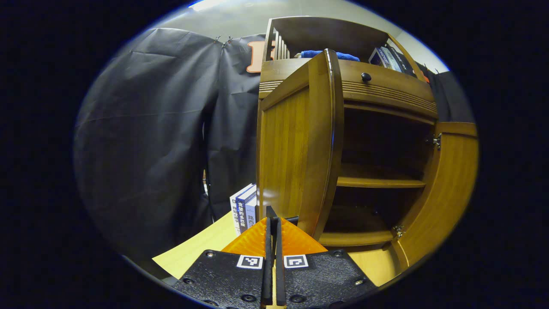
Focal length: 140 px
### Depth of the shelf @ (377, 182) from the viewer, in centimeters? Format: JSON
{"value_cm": 28.6}

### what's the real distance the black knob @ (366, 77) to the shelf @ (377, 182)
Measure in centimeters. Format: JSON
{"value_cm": 30.5}

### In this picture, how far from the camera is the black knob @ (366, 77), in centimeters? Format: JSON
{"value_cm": 21.7}

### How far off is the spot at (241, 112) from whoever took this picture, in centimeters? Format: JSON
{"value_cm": 71.2}

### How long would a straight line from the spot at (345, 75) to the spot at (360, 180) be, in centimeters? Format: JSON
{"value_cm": 30.9}

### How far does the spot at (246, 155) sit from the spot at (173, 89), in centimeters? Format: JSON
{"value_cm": 58.5}

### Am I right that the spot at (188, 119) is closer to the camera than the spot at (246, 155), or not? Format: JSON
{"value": true}

